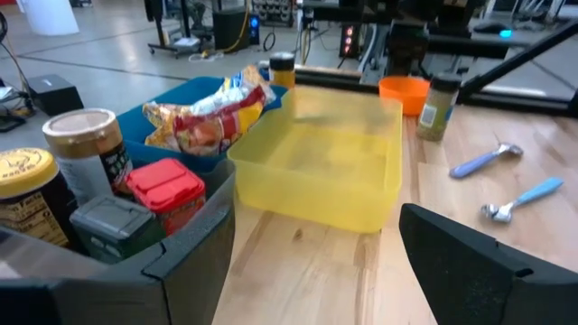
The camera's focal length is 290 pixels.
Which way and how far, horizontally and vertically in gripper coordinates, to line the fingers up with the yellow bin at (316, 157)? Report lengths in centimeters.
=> right by 2.6, down by 8.4
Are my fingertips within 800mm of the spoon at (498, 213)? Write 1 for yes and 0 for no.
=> 1
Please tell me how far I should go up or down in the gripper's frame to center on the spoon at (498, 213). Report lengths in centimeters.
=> down by 10.9
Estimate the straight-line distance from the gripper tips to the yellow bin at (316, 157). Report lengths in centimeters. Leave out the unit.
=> 33.6
